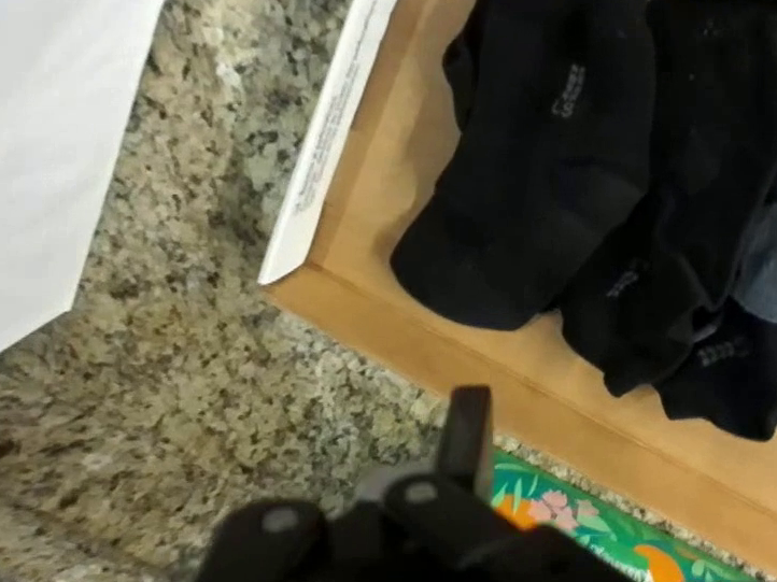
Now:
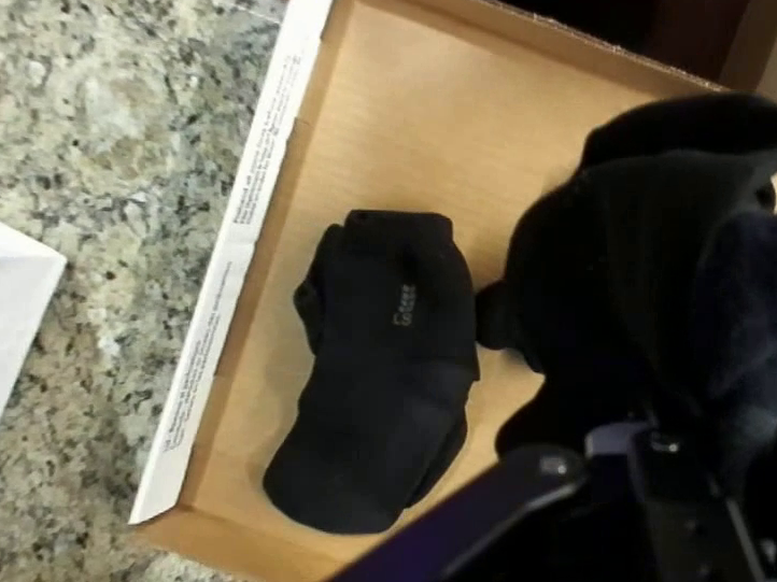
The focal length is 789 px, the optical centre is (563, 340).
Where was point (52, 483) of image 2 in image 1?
[179, 218]
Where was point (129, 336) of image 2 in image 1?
[250, 65]
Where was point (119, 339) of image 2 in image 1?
[240, 68]
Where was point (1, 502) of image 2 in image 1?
[131, 230]
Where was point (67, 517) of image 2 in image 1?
[197, 255]
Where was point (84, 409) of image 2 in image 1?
[206, 144]
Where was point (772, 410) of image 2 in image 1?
moved
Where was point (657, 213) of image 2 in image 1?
moved
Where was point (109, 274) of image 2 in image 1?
out of view
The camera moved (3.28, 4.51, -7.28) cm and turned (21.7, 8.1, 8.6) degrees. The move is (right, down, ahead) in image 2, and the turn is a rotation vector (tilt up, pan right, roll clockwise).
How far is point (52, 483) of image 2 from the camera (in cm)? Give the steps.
In image 1: (179, 218)
Lens distortion: small
Corrected for the turn = (179, 218) rotated by (-21.7, -8.1, -8.6) degrees = (23, 599)
Parallax in y = 599 − 483 = 116 px
Pixels from centre = 599 − 340 = 259 px
Depth = (focal length × move down − pixels from centre × move ahead) ÷ parallax = (789 × 4.51 − 259 × (-7.28)) ÷ 116 = (3558.39 − (-1885.52)) ÷ 116 = 5443.91 ÷ 116 = 46.9 cm
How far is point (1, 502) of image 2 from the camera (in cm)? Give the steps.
In image 1: (131, 230)
Lens distortion: small
Corrected for the turn = (131, 230) rotated by (-21.7, -8.1, -8.6) degrees = (-38, 623)
Parallax in y = 623 − 502 = 121 px
Pixels from centre = 623 − 340 = 283 px
Depth = (focal length × move down − pixels from centre × move ahead) ÷ parallax = (789 × 4.51 − 283 × (-7.28)) ÷ 121 = (3558.39 − (-2060.24)) ÷ 121 = 5618.63 ÷ 121 = 46.4 cm
